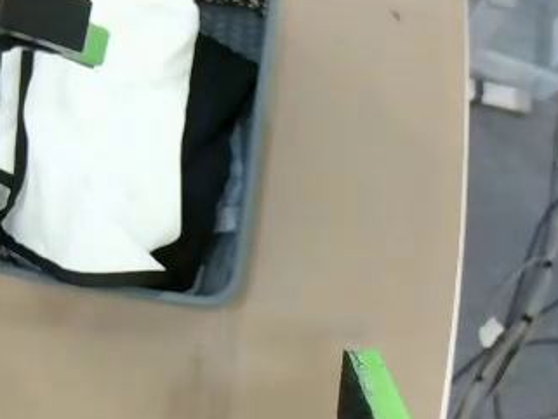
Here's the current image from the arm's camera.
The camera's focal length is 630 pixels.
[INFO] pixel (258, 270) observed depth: 542 millimetres
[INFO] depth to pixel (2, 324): 517 millimetres
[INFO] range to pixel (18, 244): 402 millimetres
